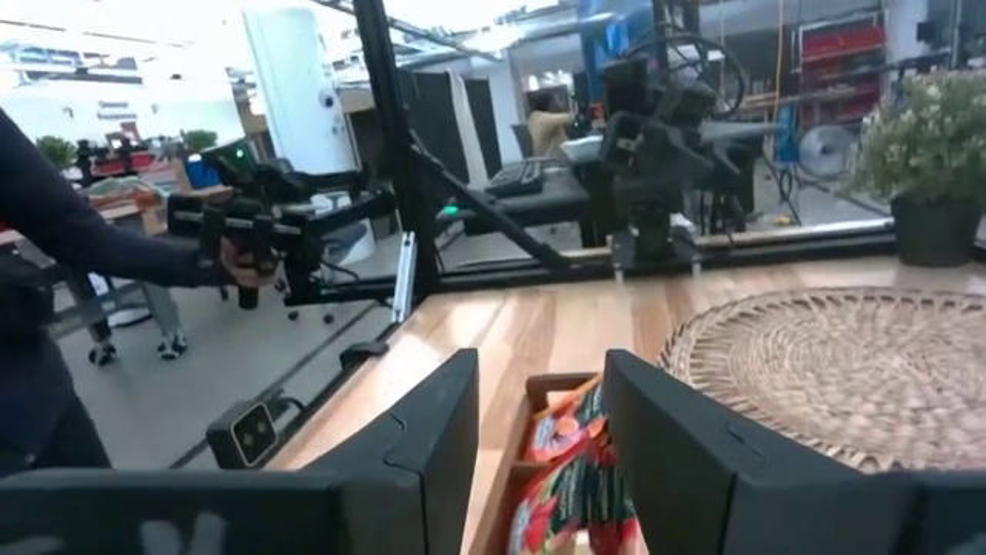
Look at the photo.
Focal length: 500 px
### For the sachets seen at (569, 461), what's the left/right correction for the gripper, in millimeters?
Right: 31 millimeters

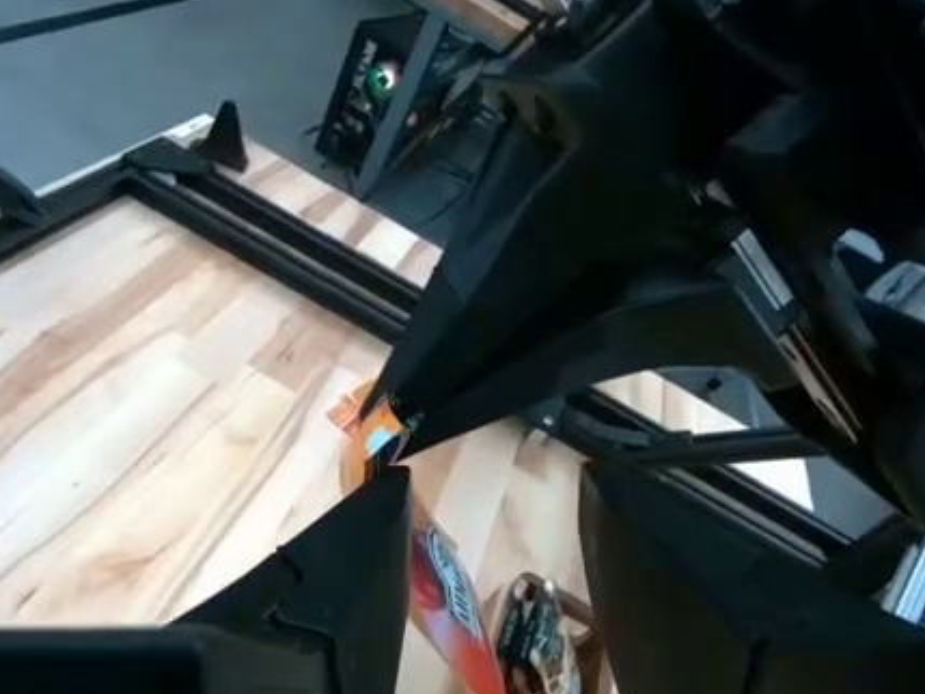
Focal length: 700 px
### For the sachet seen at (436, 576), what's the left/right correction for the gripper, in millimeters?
Left: 10 millimeters

